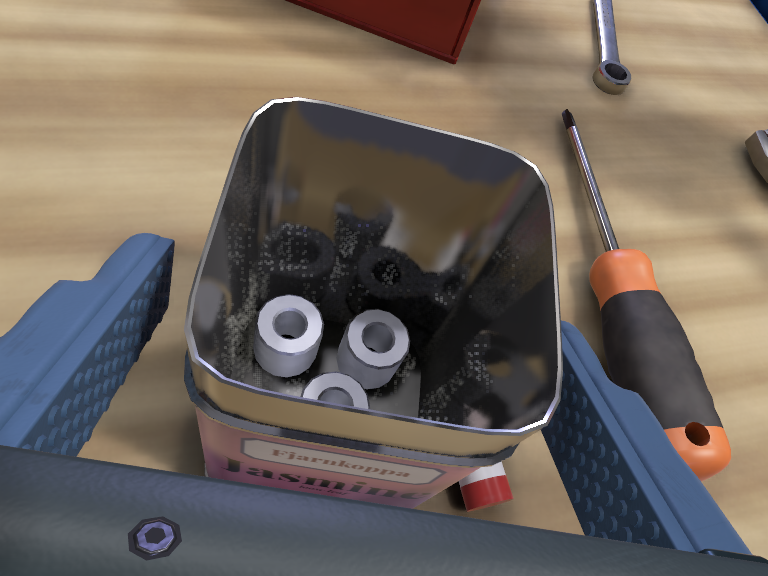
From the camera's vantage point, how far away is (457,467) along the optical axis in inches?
4.98

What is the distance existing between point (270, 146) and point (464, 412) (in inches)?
3.58

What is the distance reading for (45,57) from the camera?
0.27m

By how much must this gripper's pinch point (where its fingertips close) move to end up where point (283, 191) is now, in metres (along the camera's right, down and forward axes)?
(-0.022, -0.034, 0.010)

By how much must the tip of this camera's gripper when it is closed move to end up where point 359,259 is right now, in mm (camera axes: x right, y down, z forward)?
(-2, -16, 39)

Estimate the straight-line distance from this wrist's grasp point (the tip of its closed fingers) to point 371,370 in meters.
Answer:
0.06

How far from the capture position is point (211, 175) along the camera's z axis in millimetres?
256

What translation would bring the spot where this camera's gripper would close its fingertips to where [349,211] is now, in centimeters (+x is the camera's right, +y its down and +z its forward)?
(-0.4, -2.9, 1.8)

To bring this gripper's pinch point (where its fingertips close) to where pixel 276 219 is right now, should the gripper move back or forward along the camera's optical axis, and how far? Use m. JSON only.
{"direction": "forward", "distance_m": 0.021}

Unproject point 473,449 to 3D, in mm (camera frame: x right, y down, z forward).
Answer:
(18, 32, 114)

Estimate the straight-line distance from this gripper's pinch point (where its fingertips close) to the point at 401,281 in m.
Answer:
0.05

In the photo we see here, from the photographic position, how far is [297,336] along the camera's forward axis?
0.722 ft

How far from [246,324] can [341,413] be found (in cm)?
12.7

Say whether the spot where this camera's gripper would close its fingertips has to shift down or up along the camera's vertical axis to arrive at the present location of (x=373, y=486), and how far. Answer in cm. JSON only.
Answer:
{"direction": "down", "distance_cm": 4.5}

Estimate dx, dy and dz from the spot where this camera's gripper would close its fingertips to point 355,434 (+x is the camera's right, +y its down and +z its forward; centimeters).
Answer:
(0.1, 2.2, -4.0)

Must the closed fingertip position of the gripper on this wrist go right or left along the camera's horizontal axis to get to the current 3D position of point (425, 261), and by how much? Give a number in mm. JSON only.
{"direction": "right", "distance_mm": 20}

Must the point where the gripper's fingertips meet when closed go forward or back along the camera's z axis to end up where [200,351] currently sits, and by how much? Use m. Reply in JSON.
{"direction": "back", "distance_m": 0.029}

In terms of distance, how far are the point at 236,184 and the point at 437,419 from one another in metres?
0.11

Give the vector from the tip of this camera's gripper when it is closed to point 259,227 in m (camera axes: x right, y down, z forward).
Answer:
(-0.030, -0.024, 0.019)

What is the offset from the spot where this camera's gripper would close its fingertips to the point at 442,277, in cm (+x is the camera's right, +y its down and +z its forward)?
(2.6, -1.0, 4.0)
